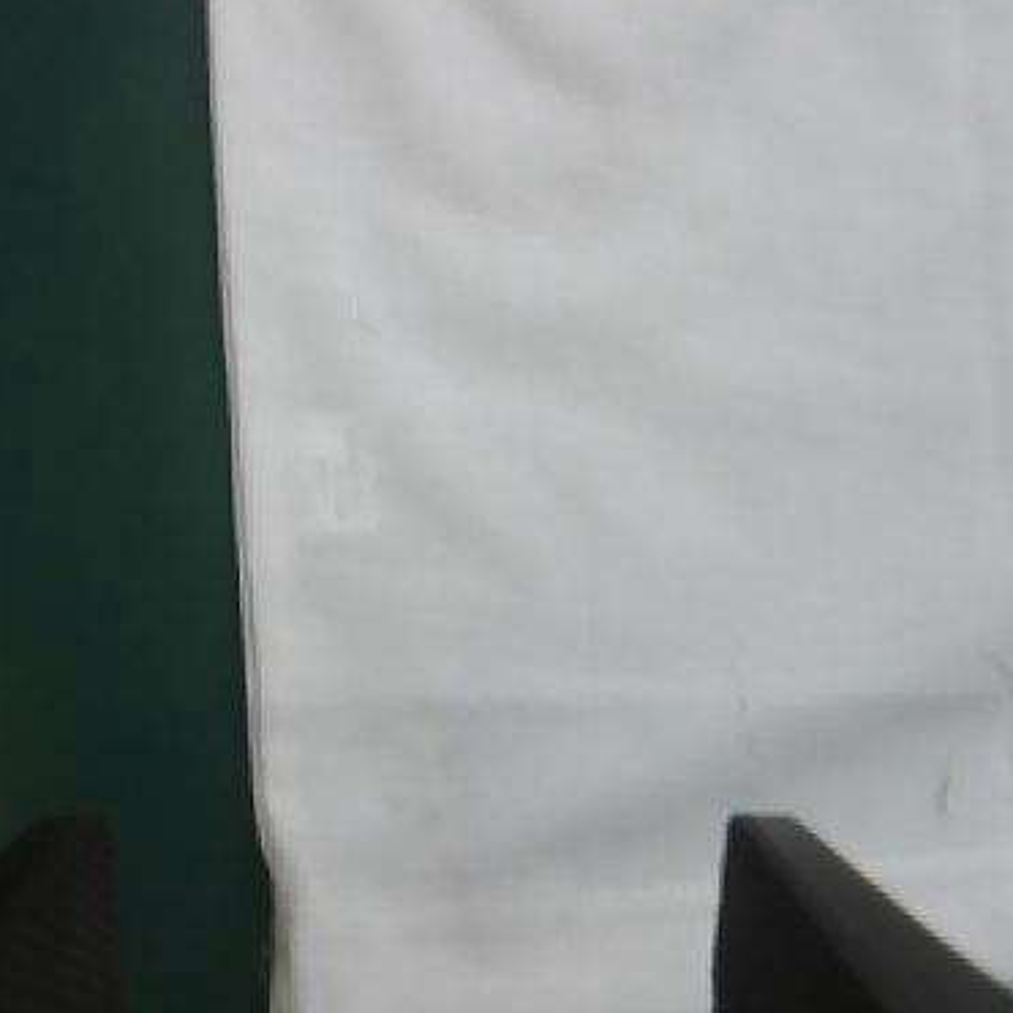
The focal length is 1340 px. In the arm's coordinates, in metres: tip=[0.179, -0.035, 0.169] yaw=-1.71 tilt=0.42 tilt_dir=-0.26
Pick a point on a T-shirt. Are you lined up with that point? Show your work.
T-shirt: at (725, 461)
Spot straight below the gripper: (393, 783)
Gap right in the image ≈ 0.057 m
Gap up in the image ≈ 0.050 m
Image right, in the arm's axes = (cos(yaw), sin(yaw)) = (cos(-1.71), sin(-1.71)) = (-0.139, -0.990)
Image up, in the arm's axes = (-sin(yaw), cos(yaw)) = (0.990, -0.139)
Move = gap right × image right + gap up × image up = 0.057 × (-0.139, -0.990) + 0.050 × (0.990, -0.139) = (0.042, -0.063) m
Target = tip + move = (0.179, -0.035) + (0.042, -0.063) = (0.221, -0.098) m
Length of the move = √(0.042² + (-0.063)²) = 0.076 m
Lined up (within 0.02 m)? 0.076 ≥ 0.02, so no
